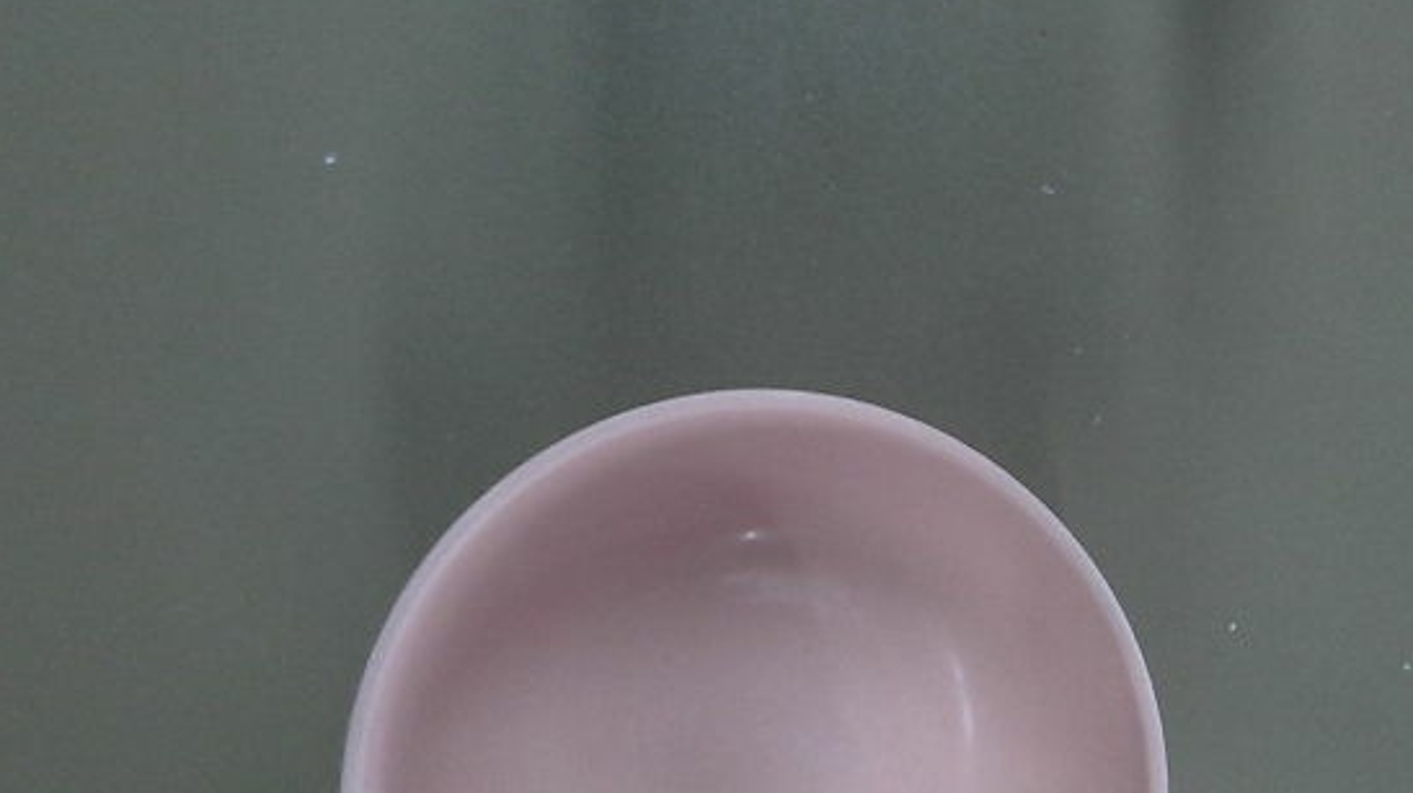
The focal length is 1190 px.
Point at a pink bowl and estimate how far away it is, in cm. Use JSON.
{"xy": [752, 771], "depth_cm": 22.6}
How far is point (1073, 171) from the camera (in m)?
0.238
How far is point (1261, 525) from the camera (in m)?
0.240
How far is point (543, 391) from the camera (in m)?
0.230
